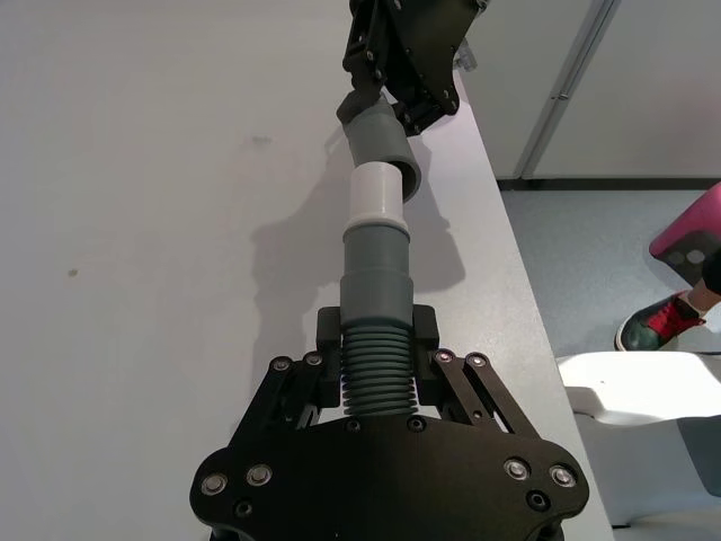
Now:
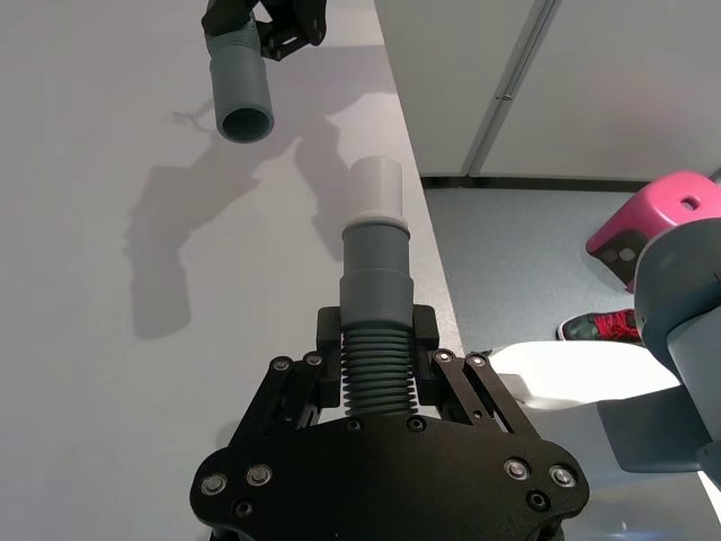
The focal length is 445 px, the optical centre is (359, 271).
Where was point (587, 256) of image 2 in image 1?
[651, 259]
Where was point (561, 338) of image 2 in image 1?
[620, 347]
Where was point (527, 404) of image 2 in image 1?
[598, 418]
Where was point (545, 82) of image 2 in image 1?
[605, 80]
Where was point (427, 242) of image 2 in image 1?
[514, 264]
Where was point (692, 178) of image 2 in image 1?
out of view
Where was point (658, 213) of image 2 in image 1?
out of view
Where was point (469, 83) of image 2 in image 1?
[523, 85]
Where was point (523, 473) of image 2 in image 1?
on the gripper
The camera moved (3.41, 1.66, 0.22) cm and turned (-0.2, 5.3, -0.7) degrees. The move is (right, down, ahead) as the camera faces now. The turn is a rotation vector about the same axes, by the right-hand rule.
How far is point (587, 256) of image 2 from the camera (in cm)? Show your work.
In image 1: (651, 259)
Lens distortion: small
With the camera's turn undone = (651, 259) rotated by (0.2, -5.3, 0.7) degrees = (595, 261)
Disparity in x = 595 − 587 = 8 px, too small to triangulate
Estimated depth ≈ 152.8 cm
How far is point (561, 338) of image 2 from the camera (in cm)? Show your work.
In image 1: (620, 347)
Lens distortion: small
With the camera's turn undone = (620, 347) rotated by (0.2, -5.3, 0.7) degrees = (566, 345)
Disparity in y = 345 − 338 = 7 px, too small to triangulate
Estimated depth ≈ 131.6 cm
